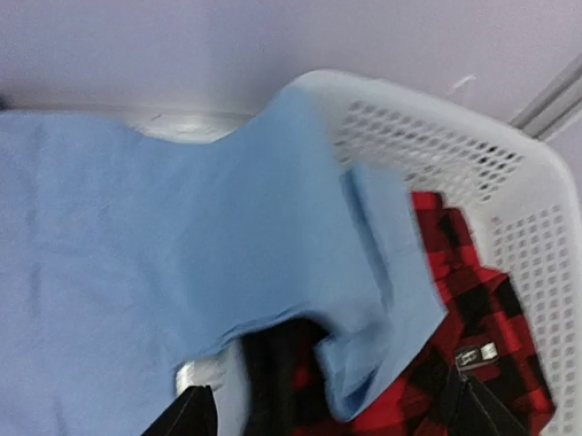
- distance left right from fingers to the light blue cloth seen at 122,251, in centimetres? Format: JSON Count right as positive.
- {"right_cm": -15.6}
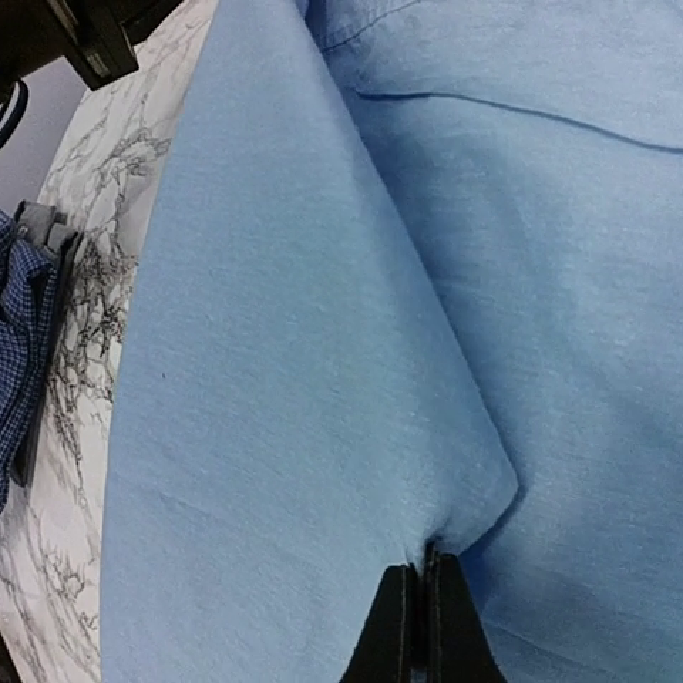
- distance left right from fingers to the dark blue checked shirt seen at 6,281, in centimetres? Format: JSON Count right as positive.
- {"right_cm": -32.1}
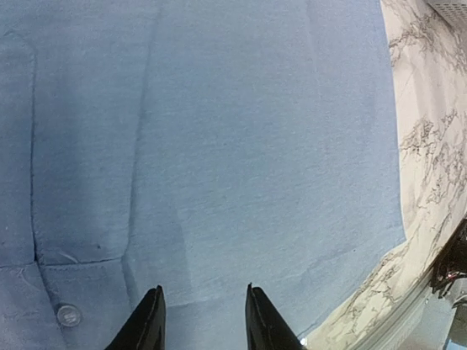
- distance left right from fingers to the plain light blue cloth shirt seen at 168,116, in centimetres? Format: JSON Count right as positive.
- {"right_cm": -1.9}
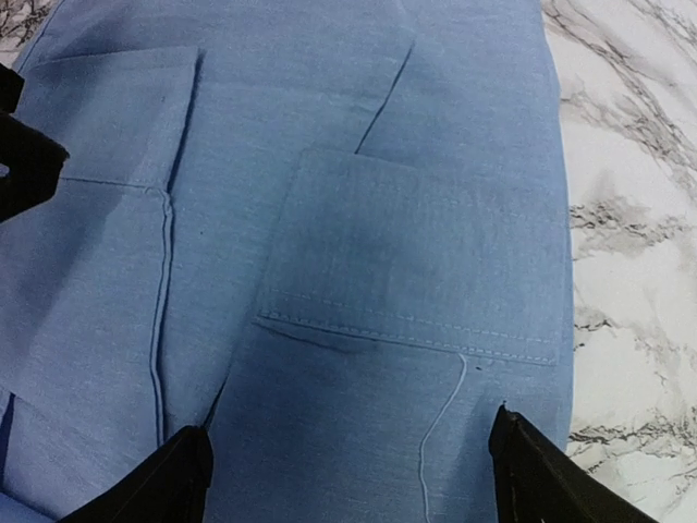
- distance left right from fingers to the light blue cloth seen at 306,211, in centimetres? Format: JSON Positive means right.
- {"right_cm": -1.2}
